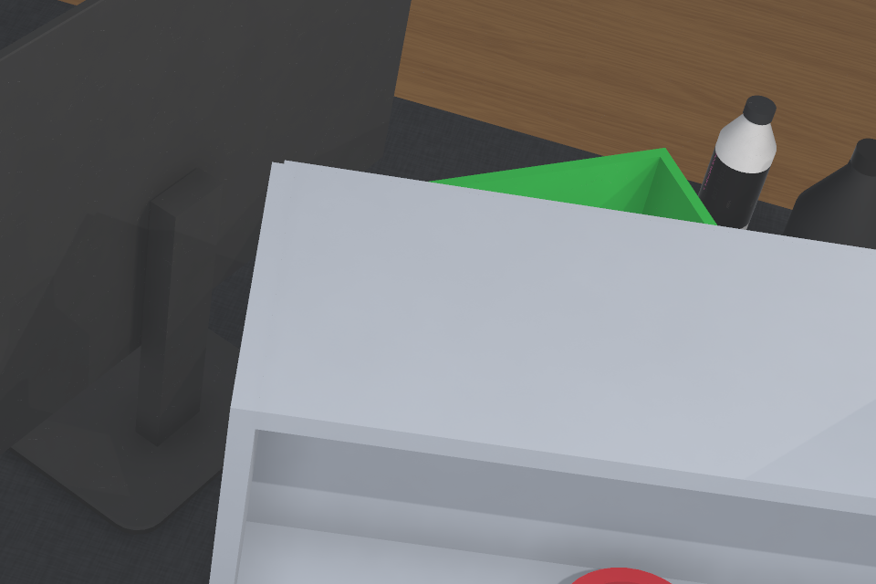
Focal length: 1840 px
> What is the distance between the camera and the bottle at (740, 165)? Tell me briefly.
Roughly 6.0 ft from the viewpoint.
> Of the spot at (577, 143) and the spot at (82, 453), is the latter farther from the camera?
no
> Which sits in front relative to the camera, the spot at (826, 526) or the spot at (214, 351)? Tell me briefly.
The spot at (826, 526), by the look of it.
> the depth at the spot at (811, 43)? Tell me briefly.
Approximately 11.5 ft.
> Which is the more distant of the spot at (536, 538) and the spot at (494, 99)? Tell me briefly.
The spot at (494, 99) is more distant.
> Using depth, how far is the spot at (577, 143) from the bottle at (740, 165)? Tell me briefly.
Estimated: 4.5 ft.
